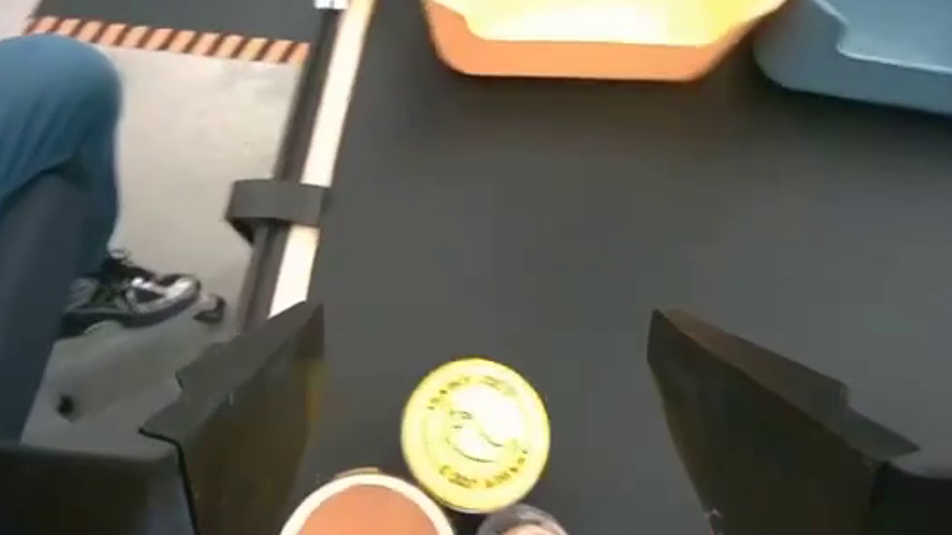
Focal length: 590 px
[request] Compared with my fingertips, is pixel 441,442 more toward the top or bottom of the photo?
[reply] bottom
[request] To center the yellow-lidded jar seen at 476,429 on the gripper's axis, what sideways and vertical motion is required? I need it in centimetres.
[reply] right by 0.2 cm / down by 7.5 cm
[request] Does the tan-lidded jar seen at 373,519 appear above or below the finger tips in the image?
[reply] below
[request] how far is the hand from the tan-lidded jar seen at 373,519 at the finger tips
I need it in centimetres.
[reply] 11.2 cm
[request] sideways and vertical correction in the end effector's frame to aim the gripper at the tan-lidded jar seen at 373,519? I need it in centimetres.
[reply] left by 3.1 cm / down by 9.8 cm
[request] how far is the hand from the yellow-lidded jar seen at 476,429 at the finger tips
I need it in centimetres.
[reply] 9.7 cm
